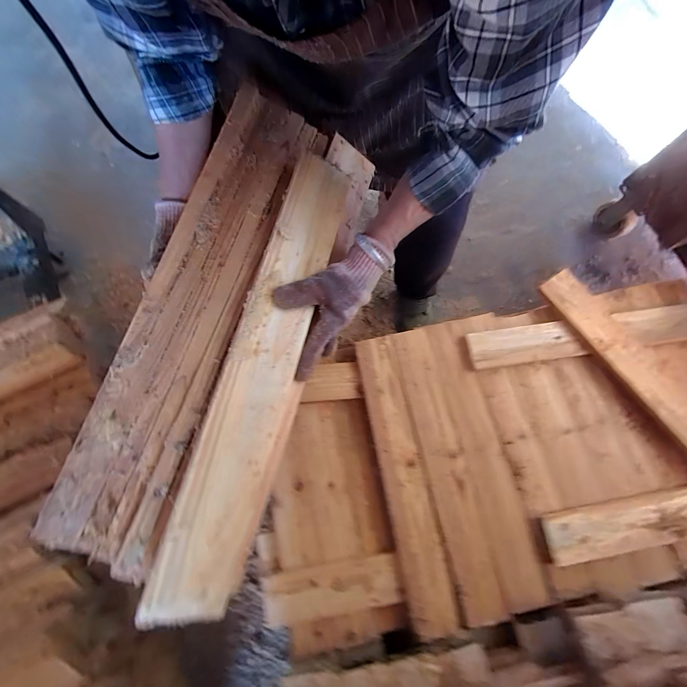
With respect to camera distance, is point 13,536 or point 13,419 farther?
point 13,419

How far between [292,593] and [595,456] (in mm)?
590

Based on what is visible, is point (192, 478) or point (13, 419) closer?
point (192, 478)

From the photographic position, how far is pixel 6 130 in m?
1.069

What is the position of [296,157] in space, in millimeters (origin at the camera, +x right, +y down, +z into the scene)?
(-62, -241, 401)

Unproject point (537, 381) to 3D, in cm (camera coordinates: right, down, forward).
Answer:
(37.2, 7.3, 59.4)

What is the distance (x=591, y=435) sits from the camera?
56.9cm

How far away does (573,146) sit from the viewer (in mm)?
1144

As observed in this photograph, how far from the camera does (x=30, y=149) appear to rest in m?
1.079

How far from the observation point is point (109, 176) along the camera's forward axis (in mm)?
1145

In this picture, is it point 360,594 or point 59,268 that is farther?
point 59,268

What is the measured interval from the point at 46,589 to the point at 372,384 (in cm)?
58.6

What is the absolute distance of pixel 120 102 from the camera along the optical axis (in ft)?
4.136

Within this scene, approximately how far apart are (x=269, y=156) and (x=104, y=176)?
116.1cm

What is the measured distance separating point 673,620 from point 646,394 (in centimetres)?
32.8

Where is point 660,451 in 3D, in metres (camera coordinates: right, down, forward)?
(0.576, 0.196, 0.562)

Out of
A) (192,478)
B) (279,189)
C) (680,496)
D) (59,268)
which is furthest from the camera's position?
(59,268)

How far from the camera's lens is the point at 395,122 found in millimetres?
441

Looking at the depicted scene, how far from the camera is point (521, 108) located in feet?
0.800

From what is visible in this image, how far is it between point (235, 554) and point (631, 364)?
703 millimetres

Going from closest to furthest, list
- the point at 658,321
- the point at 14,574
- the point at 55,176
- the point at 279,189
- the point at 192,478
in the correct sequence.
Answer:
the point at 192,478 → the point at 279,189 → the point at 14,574 → the point at 658,321 → the point at 55,176

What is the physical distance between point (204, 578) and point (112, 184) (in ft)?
4.603

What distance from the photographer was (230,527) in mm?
301
